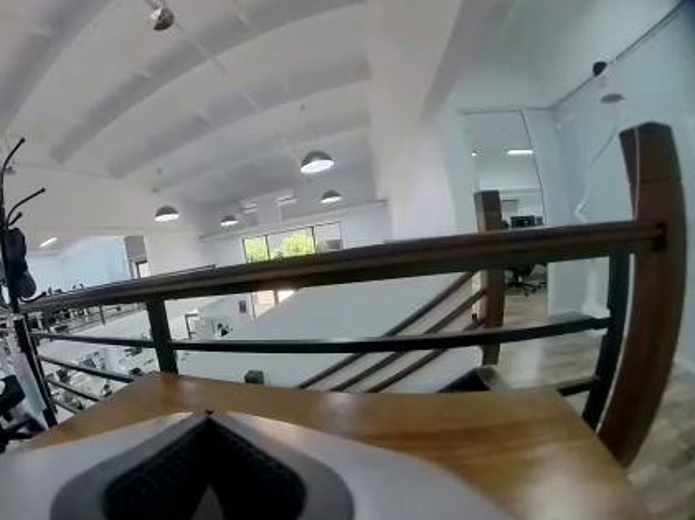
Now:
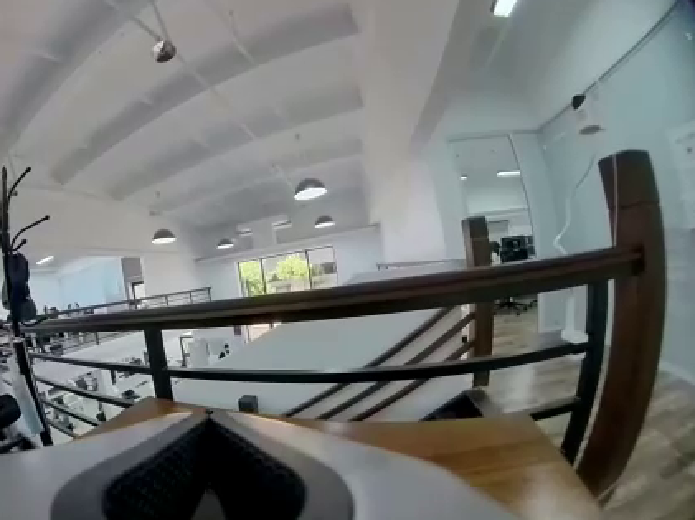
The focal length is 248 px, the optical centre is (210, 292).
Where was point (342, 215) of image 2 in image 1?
[349, 190]
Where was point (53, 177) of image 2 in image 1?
[52, 156]
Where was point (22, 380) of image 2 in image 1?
[22, 358]
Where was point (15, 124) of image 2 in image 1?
[11, 104]
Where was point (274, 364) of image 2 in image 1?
[281, 339]
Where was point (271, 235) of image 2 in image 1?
[276, 211]
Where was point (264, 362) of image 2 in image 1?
[272, 334]
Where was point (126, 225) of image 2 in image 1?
[128, 203]
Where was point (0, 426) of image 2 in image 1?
[6, 407]
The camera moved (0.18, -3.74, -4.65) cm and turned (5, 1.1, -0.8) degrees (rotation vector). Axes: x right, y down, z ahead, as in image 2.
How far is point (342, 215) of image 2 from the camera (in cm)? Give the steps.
In image 1: (349, 190)
Lens distortion: too large to triangulate
Depth ≈ 565.2 cm
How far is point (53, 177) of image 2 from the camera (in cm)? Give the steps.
In image 1: (52, 156)
Lens distortion: too large to triangulate
Depth ≈ 453.4 cm
